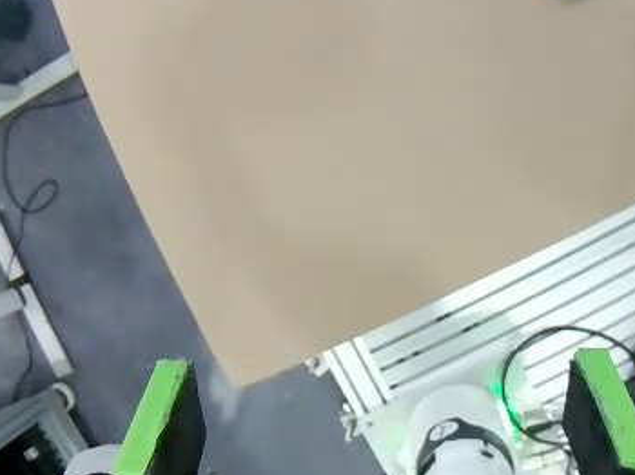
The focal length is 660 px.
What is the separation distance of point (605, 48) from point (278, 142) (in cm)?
38.7

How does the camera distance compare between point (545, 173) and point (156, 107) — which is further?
point (156, 107)

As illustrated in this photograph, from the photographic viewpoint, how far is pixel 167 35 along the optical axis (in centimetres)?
74.3

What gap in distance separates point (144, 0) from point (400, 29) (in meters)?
0.31

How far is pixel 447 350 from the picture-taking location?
2.900ft

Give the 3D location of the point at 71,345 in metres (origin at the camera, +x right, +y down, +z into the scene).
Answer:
(-0.728, 0.323, 1.845)

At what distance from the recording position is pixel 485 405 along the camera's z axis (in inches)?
32.48

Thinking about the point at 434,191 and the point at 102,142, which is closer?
the point at 434,191

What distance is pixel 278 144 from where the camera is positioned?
74.0cm

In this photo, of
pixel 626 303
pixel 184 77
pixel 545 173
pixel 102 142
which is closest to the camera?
pixel 545 173

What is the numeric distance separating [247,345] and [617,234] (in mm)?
506

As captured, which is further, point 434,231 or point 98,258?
point 98,258

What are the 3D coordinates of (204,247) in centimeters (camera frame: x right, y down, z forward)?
(-13.4, 1.3, 77.0)

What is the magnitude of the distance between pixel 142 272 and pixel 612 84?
4.594ft

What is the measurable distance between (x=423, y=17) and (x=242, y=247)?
334mm

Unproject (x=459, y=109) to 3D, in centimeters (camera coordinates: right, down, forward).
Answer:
(15.6, -14.0, 70.3)

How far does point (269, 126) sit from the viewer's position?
0.74 metres

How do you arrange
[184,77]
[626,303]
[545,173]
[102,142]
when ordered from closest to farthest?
[545,173], [184,77], [626,303], [102,142]

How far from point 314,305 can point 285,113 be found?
22.2cm

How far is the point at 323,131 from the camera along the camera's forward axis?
0.73 metres

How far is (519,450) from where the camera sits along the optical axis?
0.82 meters

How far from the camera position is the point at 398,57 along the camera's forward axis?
706mm

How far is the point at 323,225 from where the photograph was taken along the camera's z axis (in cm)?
74.5
